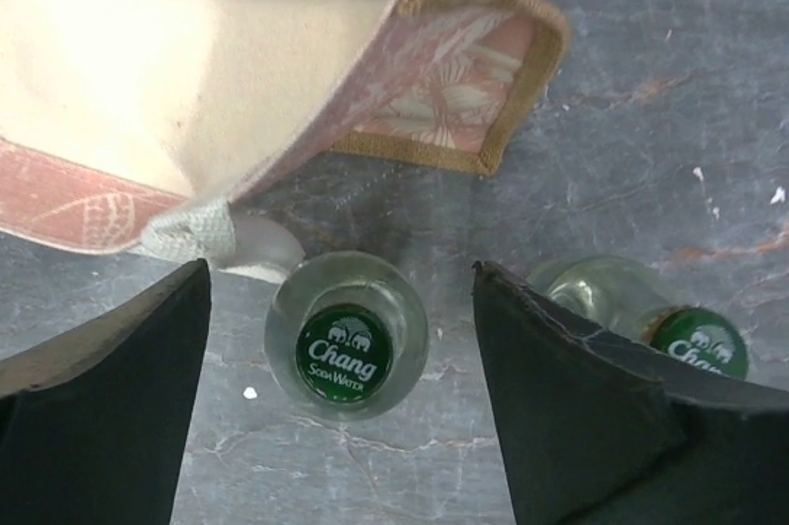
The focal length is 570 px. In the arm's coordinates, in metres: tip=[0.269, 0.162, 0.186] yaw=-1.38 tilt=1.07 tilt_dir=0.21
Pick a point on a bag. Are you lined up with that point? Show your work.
Bag: pixel (73, 112)
Going straight down, the gripper lands at: (342, 284)
Offset right in the picture ≈ -0.092 m
Offset up in the picture ≈ 0.060 m
Picture right, in the arm's axes = (cos(yaw), sin(yaw)) = (cos(-1.38), sin(-1.38)) = (0.190, -0.982)
Picture up, in the arm's axes = (-sin(yaw), cos(yaw)) = (0.982, 0.190)
Move = offset right × picture right + offset up × picture up = -0.092 × (0.190, -0.982) + 0.060 × (0.982, 0.190) = (0.041, 0.102) m
Target = tip + move = (0.269, 0.162) + (0.041, 0.102) = (0.310, 0.264) m
Length of the move = √(0.041² + 0.102²) = 0.110 m
Lined up (within 0.02 m)? 0.110 ≥ 0.02, so no
